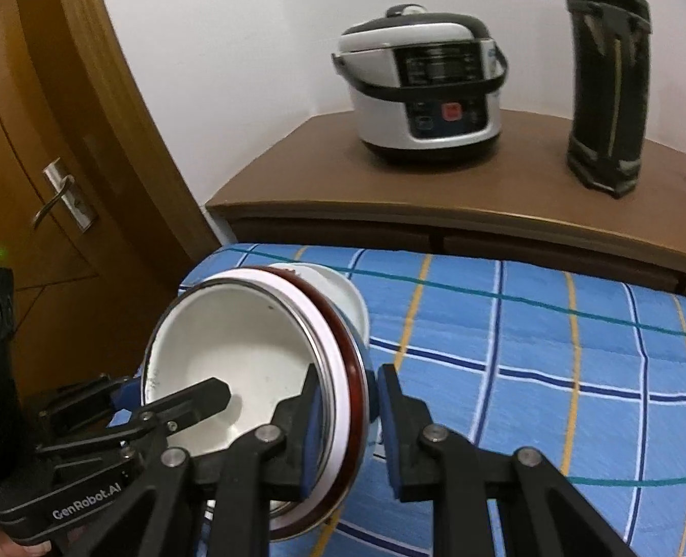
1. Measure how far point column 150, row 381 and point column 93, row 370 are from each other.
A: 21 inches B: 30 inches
A
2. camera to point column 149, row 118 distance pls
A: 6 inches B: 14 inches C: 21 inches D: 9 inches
B
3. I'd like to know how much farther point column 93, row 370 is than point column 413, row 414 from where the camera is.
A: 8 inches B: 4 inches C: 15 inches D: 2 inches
C
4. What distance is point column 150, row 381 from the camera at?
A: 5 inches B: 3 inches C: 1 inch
A
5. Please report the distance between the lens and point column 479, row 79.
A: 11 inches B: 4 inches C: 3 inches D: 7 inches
A
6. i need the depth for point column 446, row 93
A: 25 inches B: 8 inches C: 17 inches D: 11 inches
D
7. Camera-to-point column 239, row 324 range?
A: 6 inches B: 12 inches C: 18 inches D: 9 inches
A
